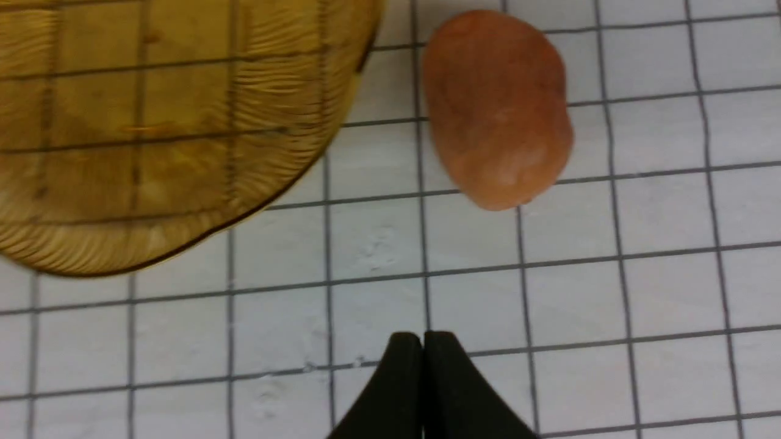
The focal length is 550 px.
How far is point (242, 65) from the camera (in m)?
0.29
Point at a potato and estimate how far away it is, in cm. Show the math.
Location: (495, 77)
Opposite edges: (430, 120), (565, 96)
Size in the image = √((565 − 430)² + (120 − 96)²) = 137 px
Physical size ≈ 5.9 cm
Distance from the camera = focal length × physical size / size in the image = 550 × 5.9 / 137 = 23.7 cm
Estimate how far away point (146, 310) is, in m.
0.27
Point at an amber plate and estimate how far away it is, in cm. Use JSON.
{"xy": [153, 150], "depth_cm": 28.1}
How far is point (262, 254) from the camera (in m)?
0.28
